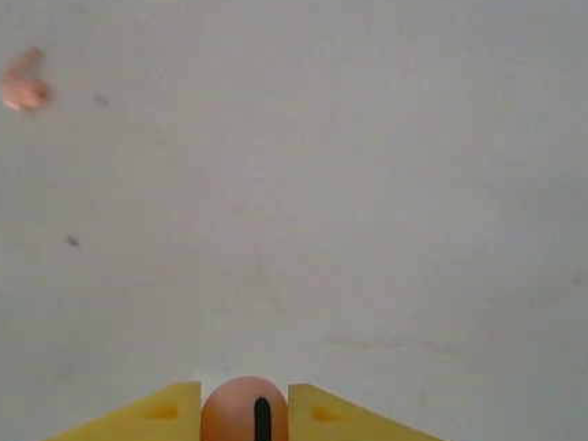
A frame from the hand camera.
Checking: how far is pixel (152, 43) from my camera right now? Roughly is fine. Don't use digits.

Nine inches

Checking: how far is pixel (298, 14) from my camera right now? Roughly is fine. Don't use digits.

Eight inches

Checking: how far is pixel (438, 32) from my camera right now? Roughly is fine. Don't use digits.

Seven inches

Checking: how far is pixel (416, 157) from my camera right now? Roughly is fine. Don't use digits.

Seven inches

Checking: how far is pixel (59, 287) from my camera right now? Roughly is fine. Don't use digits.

Ten inches

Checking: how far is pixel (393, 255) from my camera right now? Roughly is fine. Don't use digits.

Seven inches

